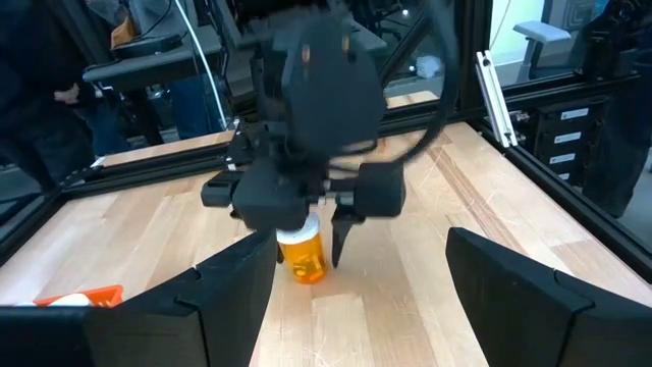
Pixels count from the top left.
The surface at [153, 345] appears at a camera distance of 4.4 centimeters.
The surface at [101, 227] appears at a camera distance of 48.5 centimeters.
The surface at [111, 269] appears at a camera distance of 40.2 centimeters.
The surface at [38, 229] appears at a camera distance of 50.8 centimeters.
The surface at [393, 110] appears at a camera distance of 59.9 centimeters.
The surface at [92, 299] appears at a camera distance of 28.7 centimeters.
